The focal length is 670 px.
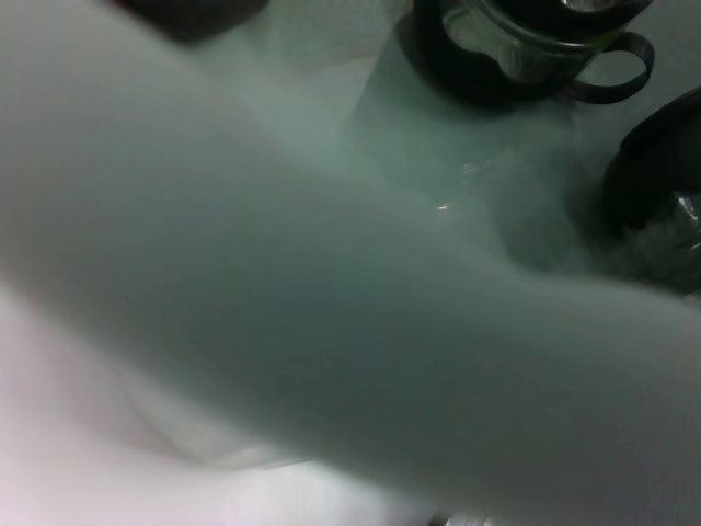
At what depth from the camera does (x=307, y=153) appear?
245 mm

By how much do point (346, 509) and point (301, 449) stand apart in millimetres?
23

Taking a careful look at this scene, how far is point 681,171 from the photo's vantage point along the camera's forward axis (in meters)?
0.221

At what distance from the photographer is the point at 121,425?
199 mm

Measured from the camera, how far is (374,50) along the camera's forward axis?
0.876 ft

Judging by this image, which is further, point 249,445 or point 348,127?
point 348,127

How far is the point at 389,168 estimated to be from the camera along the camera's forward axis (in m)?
0.252

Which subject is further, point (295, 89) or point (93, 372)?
point (295, 89)

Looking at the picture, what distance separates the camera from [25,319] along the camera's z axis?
20.1 cm

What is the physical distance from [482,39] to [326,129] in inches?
2.50

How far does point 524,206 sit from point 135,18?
0.521ft

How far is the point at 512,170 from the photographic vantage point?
26.7cm

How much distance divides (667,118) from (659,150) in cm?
1.1

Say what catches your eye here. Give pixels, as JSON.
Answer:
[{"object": "bin", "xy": [330, 330]}]

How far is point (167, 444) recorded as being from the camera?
200mm

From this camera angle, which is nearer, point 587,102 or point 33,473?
point 33,473

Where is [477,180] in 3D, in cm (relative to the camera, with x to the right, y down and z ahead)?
(5.2, -3.4, 26.1)

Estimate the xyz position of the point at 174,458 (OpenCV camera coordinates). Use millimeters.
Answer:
(-50, 57, 199)
